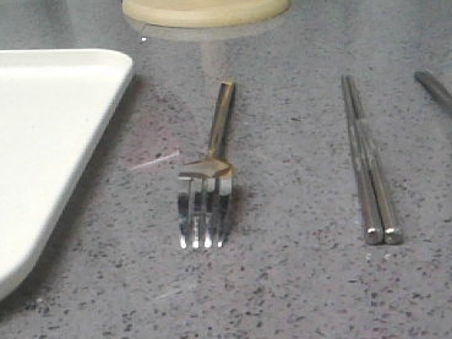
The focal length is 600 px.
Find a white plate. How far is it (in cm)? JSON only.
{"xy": [5, 126], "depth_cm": 33.3}
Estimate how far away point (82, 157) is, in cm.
27.6
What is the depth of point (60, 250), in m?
0.239
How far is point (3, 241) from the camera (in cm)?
24.1
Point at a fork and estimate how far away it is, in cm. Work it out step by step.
Pixel: (203, 179)
Opposite edges: (186, 164), (230, 164)
Span in pixels = 230 - 186 = 44 px
True span: about 1.9 cm
Distance from the camera = focal length * true span / span in pixels = 600 * 1.9 / 44 = 25.9 cm
